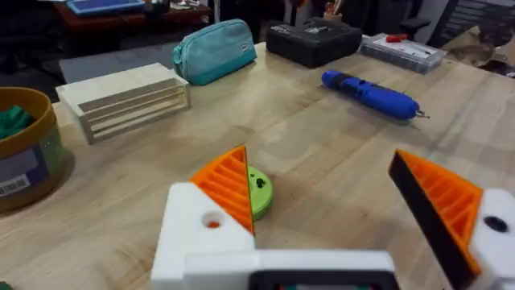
How long does the screwdriver measure from end to end?
Looks like 8.4 inches.
If you measured straight from the teal pouch at pixel (215,51) to the screwdriver at pixel (385,100) with a ruler, what would you get?
~14.2 inches
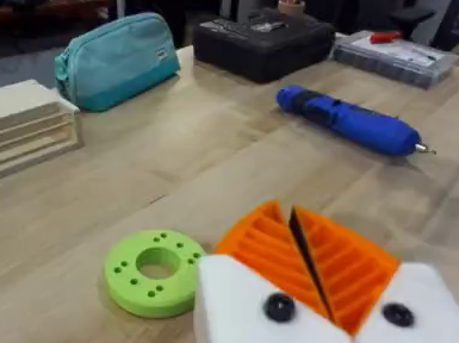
How long does the blue screwdriver measure from end to end?
Looks like 8.6 inches.
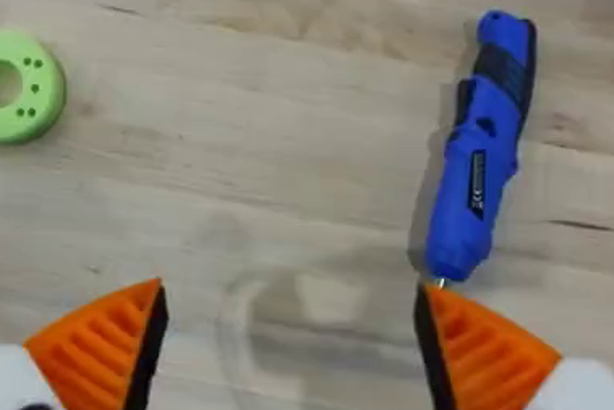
How long does the blue electric screwdriver measure from end to end?
Looks like 7.9 inches.
